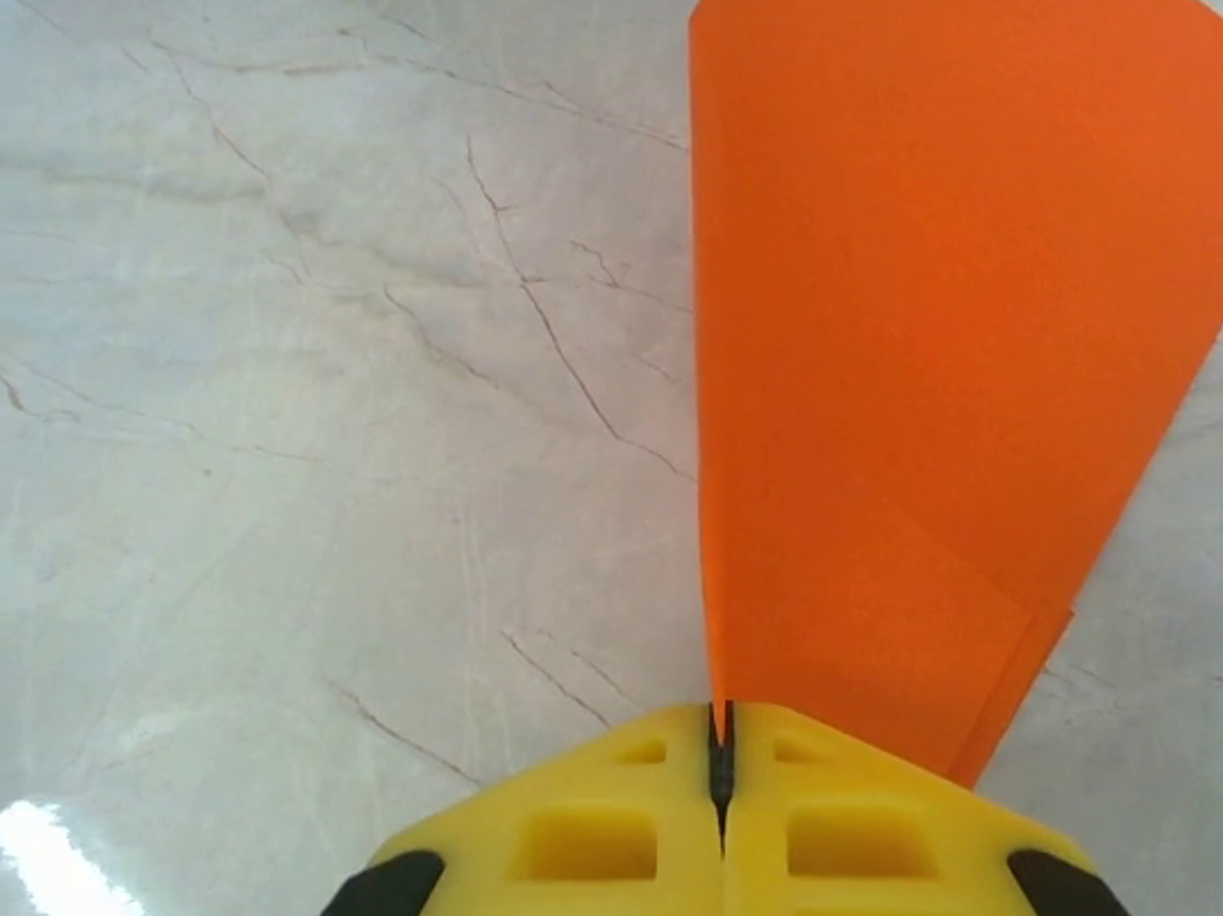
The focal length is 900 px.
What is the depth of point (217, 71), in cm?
15.6
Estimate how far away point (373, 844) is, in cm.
10.8
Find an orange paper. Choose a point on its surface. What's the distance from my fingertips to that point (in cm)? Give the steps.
Where the fingertips would meet: at (724, 756), depth ≈ 9.3 cm
Orange paper: at (1001, 171), depth ≈ 14.7 cm
Ahead = object depth − fingertip depth = 14.7 − 9.3 = 5.4 cm
Right of the fingertips ≈ 4.7 cm
Down from the fingertips ≈ -7.6 cm
Straight-line distance = √(ahead² + right² + down²) = √(5.4² + 4.7² + (-7.6)²) = 10.4 cm
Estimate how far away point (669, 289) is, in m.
0.140
